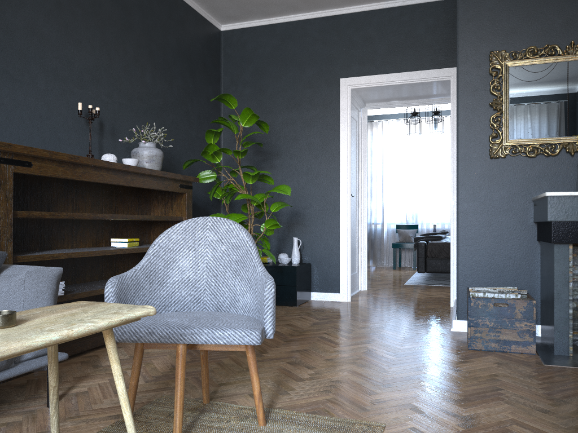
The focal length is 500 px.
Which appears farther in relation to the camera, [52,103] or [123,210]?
[123,210]

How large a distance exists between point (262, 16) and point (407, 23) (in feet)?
4.99

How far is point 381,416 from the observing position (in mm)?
2015

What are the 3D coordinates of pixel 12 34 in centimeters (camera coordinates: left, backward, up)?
(165, -299, 114)

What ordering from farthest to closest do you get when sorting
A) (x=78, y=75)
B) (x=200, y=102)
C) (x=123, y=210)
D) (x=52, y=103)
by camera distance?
(x=200, y=102) > (x=123, y=210) > (x=78, y=75) > (x=52, y=103)

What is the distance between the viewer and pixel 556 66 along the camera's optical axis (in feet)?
11.3

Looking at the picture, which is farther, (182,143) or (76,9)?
(182,143)

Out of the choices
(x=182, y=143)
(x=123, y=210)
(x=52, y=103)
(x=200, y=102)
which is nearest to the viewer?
(x=52, y=103)

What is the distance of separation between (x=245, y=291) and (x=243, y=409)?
0.50 m

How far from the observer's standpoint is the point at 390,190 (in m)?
9.43

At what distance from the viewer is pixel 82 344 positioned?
295 centimetres

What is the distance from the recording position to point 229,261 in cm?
212

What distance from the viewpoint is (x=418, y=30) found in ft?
16.0

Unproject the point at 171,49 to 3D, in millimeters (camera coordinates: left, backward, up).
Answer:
(1088, -4625, 1620)

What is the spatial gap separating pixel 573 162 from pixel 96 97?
134 inches

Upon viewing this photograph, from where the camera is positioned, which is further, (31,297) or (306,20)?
(306,20)

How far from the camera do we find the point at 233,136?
5530mm

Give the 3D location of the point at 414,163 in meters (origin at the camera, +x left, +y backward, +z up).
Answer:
(-2.33, -9.30, 1.13)

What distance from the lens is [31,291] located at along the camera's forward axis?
2.04 meters

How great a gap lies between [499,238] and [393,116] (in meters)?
6.49

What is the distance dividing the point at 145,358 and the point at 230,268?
3.71ft

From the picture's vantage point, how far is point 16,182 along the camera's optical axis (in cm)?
297

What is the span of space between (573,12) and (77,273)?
3851 millimetres
